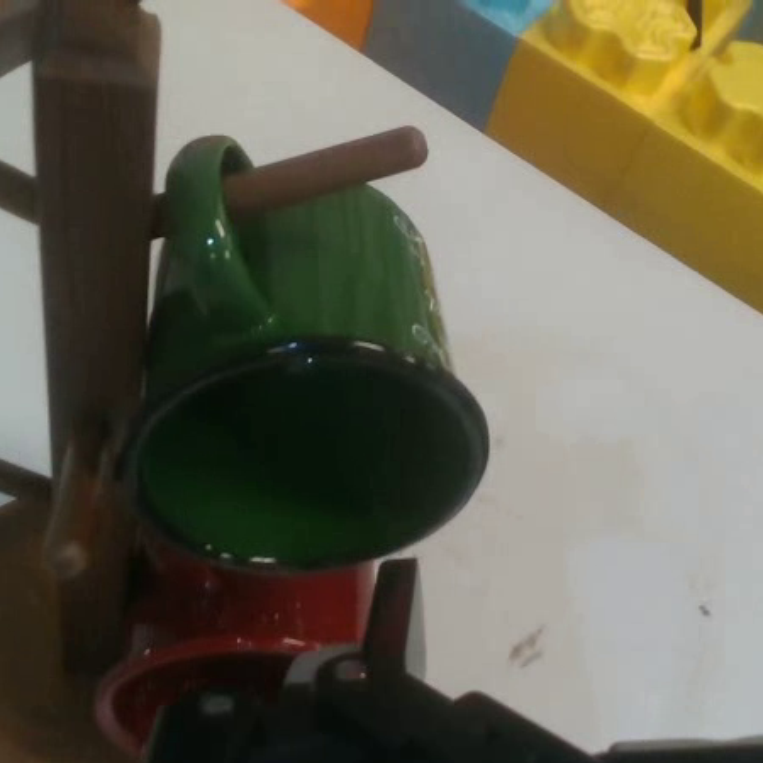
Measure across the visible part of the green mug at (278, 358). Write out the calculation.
Physical size ≈ 7.7 cm
Endpoints: (149, 338), (465, 387)
Apparent size = √((465 − 149)² + (387 − 338)²) = 320 px
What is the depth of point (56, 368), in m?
0.253
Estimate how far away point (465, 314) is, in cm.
61.2
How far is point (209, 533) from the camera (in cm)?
27.1
